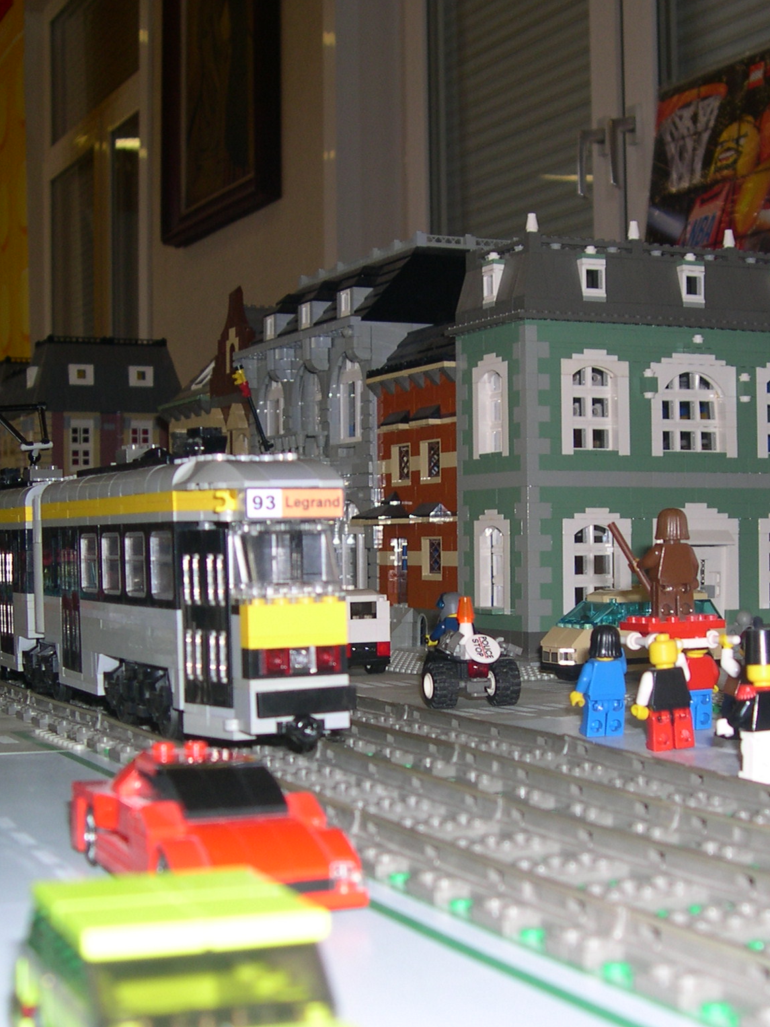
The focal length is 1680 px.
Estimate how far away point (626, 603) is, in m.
0.920
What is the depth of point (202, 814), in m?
0.373
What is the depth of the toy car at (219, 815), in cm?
38.8
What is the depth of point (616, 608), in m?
0.920
